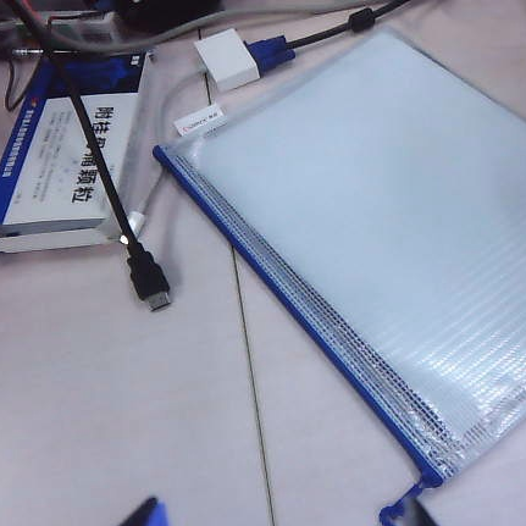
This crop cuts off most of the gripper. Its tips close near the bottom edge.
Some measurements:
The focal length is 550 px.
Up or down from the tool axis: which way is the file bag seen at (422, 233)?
Move the gripper down.
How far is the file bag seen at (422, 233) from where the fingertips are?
My estimate: 0.308m.
